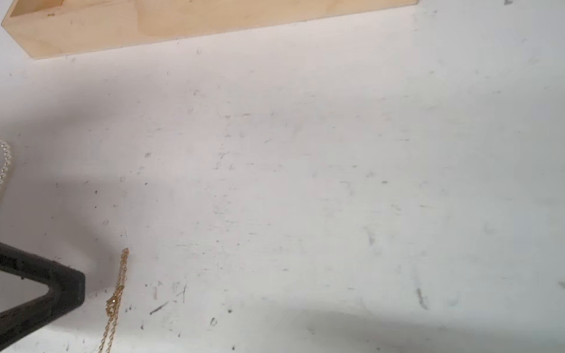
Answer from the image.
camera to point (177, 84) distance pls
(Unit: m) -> 0.27 meters
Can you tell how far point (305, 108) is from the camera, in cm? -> 24 centimeters
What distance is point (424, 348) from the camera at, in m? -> 0.17 meters
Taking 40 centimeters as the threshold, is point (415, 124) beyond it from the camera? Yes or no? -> no
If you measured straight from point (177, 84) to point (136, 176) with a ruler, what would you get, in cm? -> 7 centimeters
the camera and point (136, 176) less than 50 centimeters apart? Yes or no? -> yes
